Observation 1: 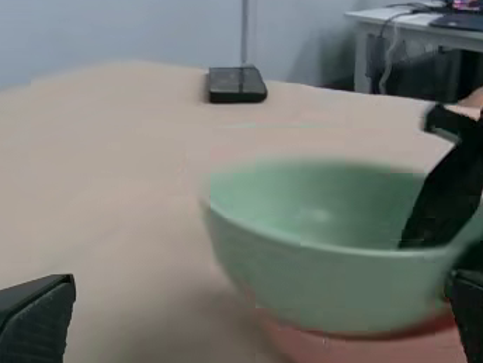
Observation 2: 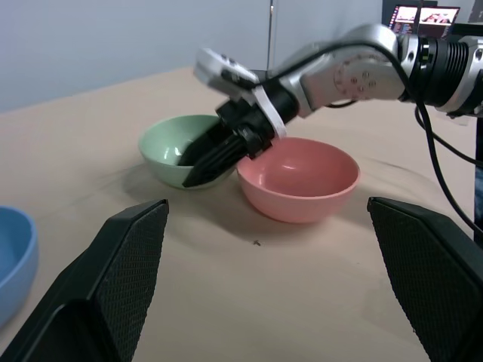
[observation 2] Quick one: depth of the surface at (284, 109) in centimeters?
It's roughly 29.8 centimeters from the lens.
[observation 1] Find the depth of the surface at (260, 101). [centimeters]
76.0 centimeters from the camera.
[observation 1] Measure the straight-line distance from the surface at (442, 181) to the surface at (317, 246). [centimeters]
I get 7.0 centimeters.
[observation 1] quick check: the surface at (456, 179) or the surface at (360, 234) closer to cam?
The surface at (456, 179) is nearer the lens.
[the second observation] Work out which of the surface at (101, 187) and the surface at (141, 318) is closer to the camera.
Pretty sure it's the surface at (141, 318).
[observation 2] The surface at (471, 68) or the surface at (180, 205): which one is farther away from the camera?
The surface at (180, 205) is deeper.
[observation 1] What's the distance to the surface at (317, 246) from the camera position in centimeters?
That's 21.0 centimeters.
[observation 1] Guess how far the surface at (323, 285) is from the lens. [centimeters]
21.9 centimeters or so.
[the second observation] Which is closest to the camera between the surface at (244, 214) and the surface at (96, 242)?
The surface at (96, 242) is closer.
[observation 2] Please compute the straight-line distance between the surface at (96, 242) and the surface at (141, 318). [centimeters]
Around 2.3 centimeters, point to point.
